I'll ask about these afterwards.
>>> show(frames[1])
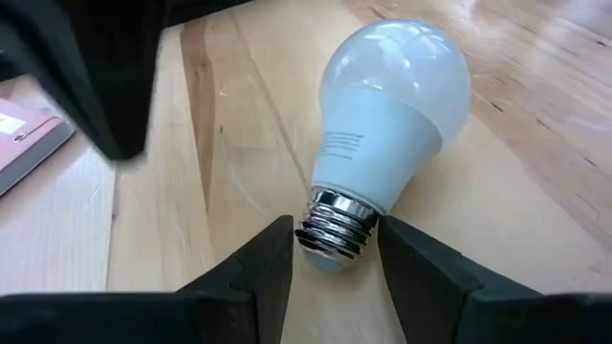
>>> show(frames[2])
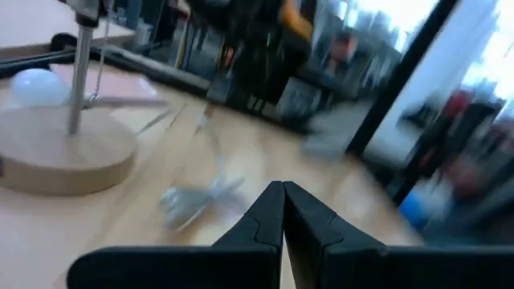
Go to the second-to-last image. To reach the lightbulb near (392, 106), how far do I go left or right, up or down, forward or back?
0.7 inches to the right; 1.6 inches up; 0.2 inches forward
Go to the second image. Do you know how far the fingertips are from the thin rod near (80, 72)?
10.2 inches
